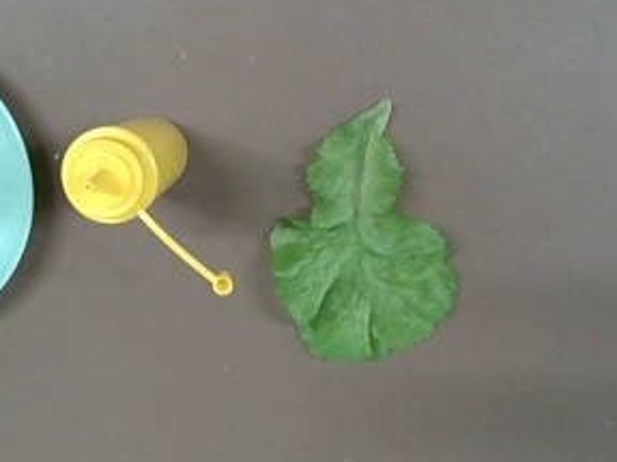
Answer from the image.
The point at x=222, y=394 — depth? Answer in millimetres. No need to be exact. It's roughly 571 millimeters from the lens.
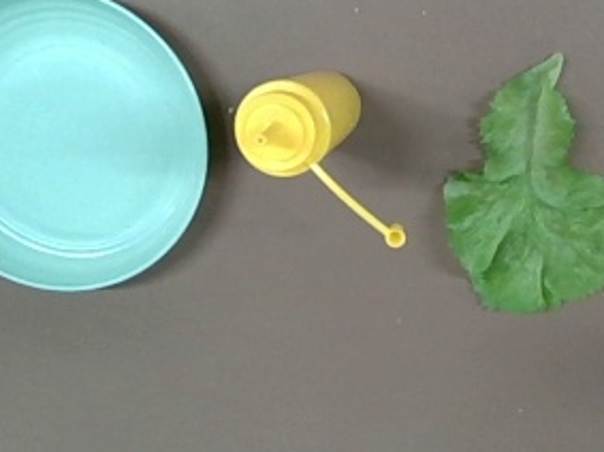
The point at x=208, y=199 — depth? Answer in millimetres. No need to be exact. It's roughly 575 millimeters from the lens.
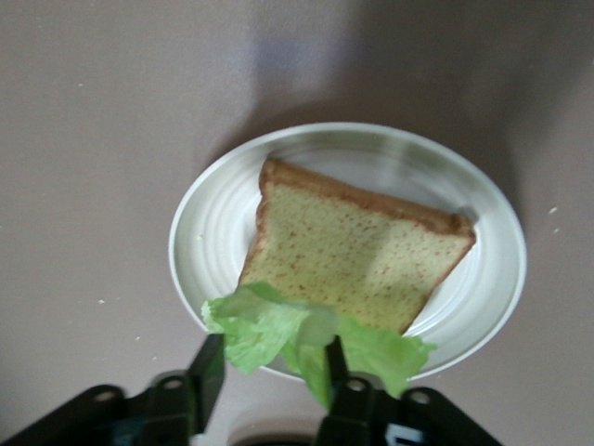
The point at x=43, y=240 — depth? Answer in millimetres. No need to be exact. It's roughly 260 millimeters from the lens.
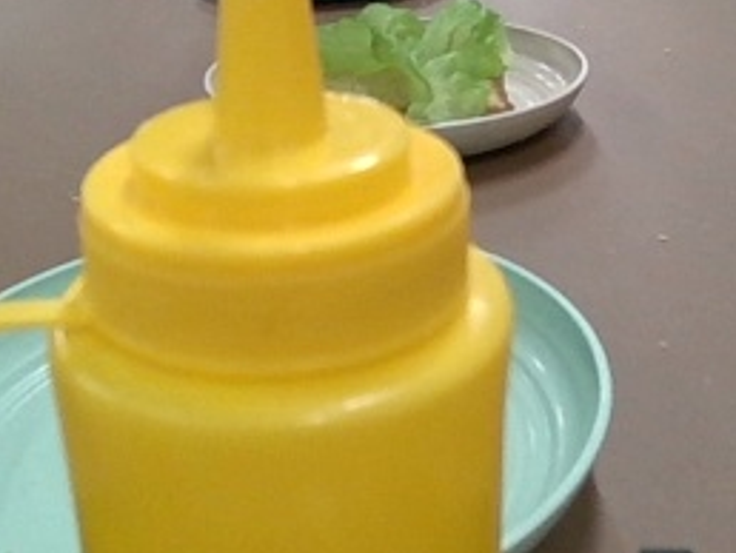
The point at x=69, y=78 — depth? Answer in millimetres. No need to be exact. It's roughly 665 millimeters from the lens.
